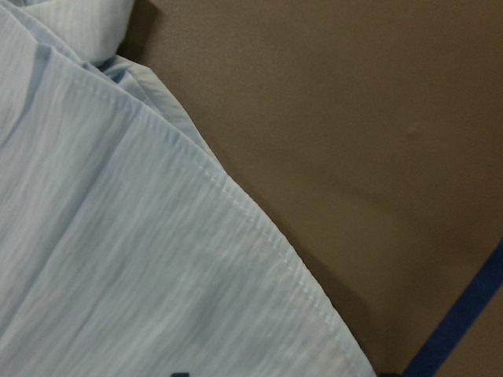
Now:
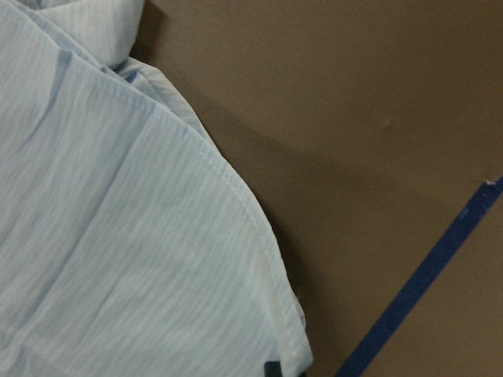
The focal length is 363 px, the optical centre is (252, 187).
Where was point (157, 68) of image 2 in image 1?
[148, 68]
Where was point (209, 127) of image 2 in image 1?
[204, 133]
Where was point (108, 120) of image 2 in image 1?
[89, 123]
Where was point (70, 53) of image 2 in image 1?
[49, 48]
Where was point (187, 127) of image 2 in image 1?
[179, 133]
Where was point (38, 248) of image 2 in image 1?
[1, 271]
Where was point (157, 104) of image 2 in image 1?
[144, 105]
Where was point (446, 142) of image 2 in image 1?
[485, 151]
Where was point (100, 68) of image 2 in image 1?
[82, 64]
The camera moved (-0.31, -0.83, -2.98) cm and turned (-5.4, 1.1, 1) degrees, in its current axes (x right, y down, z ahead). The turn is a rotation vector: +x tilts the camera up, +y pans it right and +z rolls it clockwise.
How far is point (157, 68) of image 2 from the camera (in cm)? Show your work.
Same point in image 1: (148, 68)
Lens distortion: small
Corrected for the turn = (148, 68) rotated by (5.4, -1.1, -1) degrees = (134, 30)
Disparity in y = 30 - 68 = -38 px
Pixels from centre = 30 - 187 = -157 px
Depth = (focal length · move down - pixels from centre · move ahead) / disparity = (363 · (-0.83) - (-157) · (-2.98)) / (-38) = (-301.29 - 467.86) / (-38) = -769.15 / (-38) = 20.2 cm
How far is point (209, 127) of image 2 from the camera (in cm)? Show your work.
Same point in image 1: (204, 133)
Lens distortion: small
Corrected for the turn = (204, 133) rotated by (5.4, -1.1, -1) degrees = (195, 98)
Disparity in y = 98 - 127 = -29 px
Pixels from centre = 98 - 187 = -89 px
Depth = (focal length · move down - pixels from centre · move ahead) / disparity = (363 · (-0.83) - (-89) · (-2.98)) / (-29) = (-301.29 - 265.22) / (-29) = -566.51 / (-29) = 19.5 cm
